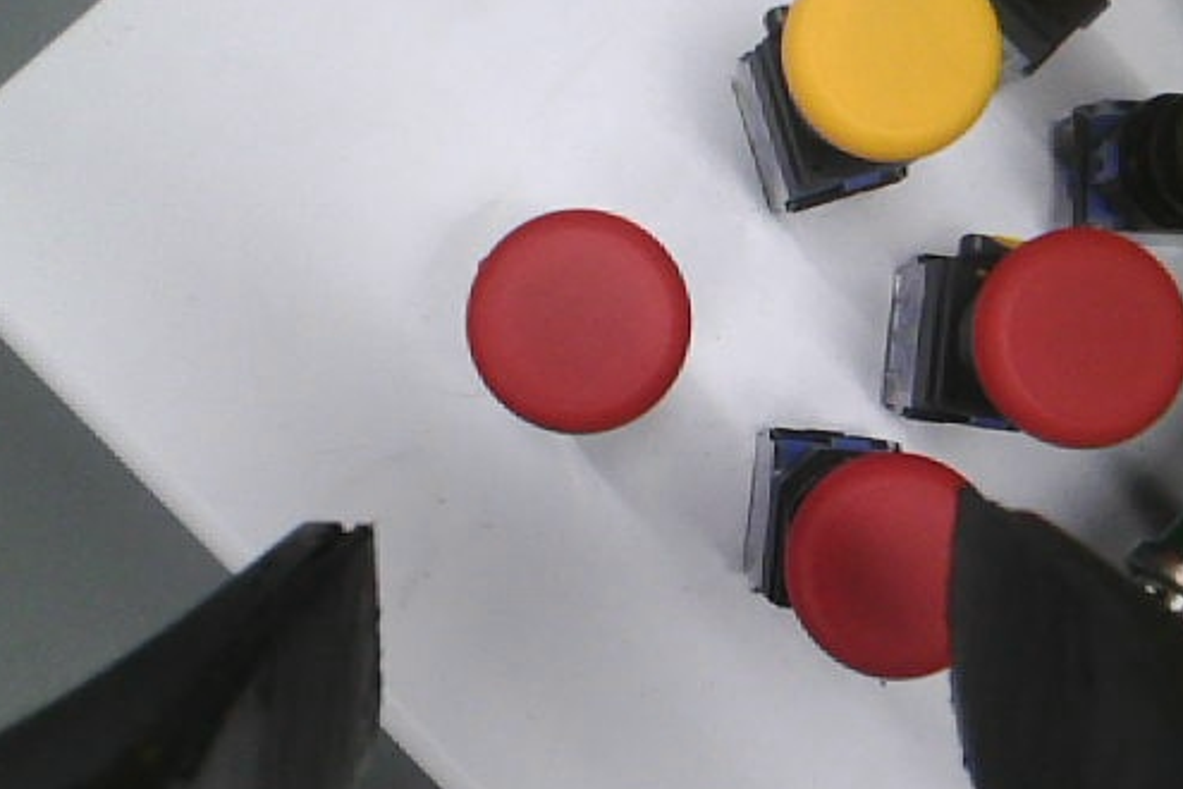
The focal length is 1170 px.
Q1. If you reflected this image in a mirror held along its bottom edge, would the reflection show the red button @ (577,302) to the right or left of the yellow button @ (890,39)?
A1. left

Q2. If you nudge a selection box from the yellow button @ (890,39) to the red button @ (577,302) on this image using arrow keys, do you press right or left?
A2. left

